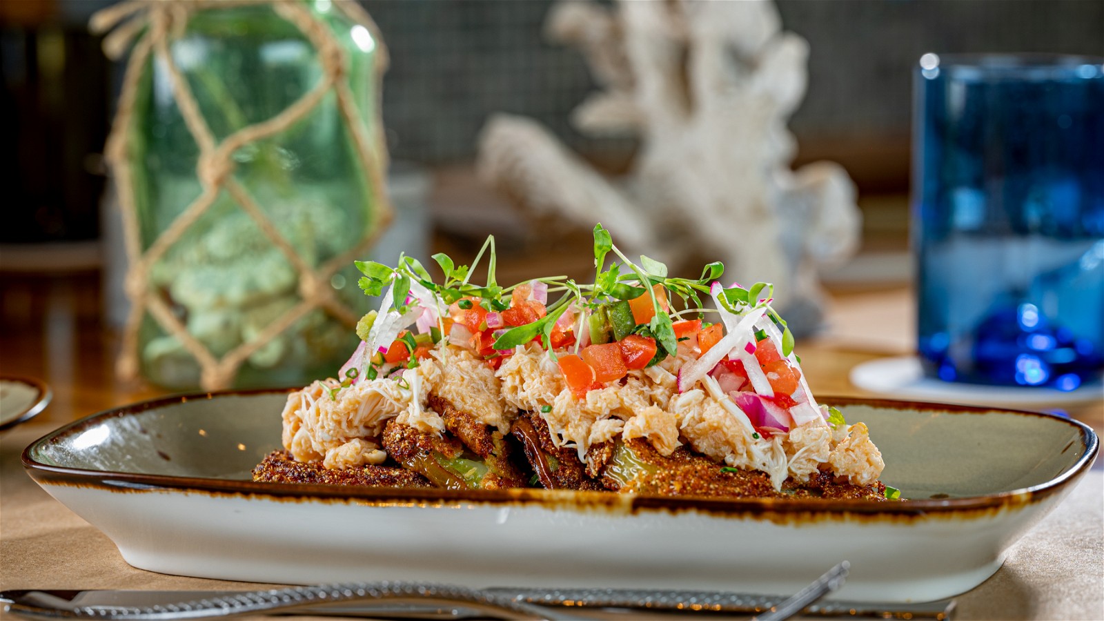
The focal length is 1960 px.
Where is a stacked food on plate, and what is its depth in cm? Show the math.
Pixel: (572, 389)
Opposite edges: (294, 393), (864, 424)
Size in pixels = √((864 − 294)² + (424 − 393)²) = 571 px
True size ≈ 15.3 cm
Depth = focal length × true size / size in pixels = 1960 × 15.3 / 571 = 52.5 cm
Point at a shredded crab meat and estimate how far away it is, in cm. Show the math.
Pixel: (570, 415)
Opposite edges: (292, 397), (866, 428)
Size in pixels = √((866 − 292)² + (428 − 397)²) = 575 px
True size ≈ 15.3 cm
Depth = focal length × true size / size in pixels = 1960 × 15.3 / 575 = 52.2 cm
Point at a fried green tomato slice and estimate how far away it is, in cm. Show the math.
Pixel: (706, 477)
Opposite edges: (590, 459), (883, 497)
Size in pixels = √((883 − 590)² + (497 − 459)²) = 295 px
True size ≈ 7.7 cm
Depth = focal length × true size / size in pixels = 1960 × 7.7 / 295 = 51.2 cm
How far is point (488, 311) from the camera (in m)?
0.55
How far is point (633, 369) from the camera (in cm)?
52.6
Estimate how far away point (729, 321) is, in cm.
53.6
